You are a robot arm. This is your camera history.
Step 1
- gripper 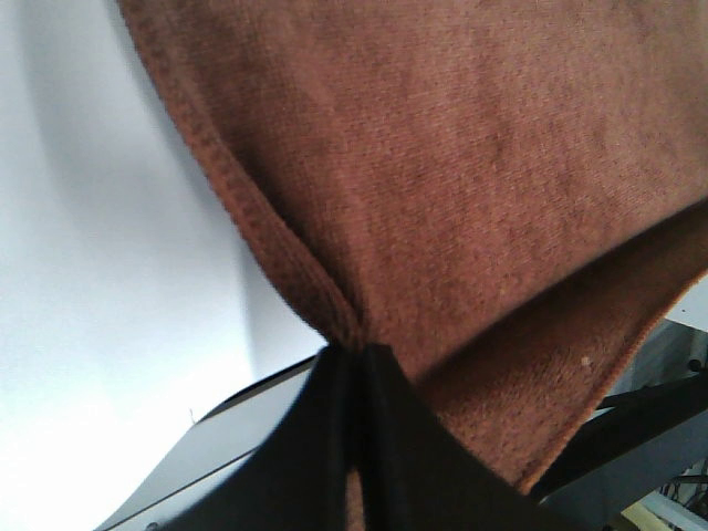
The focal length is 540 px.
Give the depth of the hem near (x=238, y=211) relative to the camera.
12.8 cm
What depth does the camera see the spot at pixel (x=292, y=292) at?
13.0 cm
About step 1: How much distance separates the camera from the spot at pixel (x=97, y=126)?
12.4 cm
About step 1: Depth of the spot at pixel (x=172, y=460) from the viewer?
15.8 cm
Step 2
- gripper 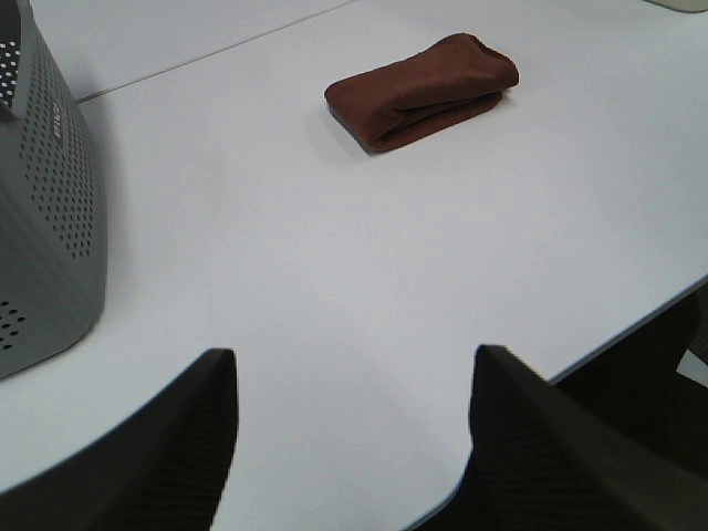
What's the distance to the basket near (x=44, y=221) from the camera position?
38.0 cm
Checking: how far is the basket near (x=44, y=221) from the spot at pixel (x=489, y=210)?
34.8 cm
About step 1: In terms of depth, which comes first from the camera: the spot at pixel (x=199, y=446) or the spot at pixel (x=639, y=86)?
the spot at pixel (x=199, y=446)
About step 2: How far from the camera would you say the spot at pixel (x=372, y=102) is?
52.7 cm
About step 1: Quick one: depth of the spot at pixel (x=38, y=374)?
13.0 cm
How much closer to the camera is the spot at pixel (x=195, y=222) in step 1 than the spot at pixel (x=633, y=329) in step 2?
26.0 cm
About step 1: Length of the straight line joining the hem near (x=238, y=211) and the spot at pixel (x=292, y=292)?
2.3 cm
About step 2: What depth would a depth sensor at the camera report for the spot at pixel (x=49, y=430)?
38.4 cm
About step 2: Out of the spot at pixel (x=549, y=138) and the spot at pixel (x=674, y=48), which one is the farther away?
the spot at pixel (x=674, y=48)
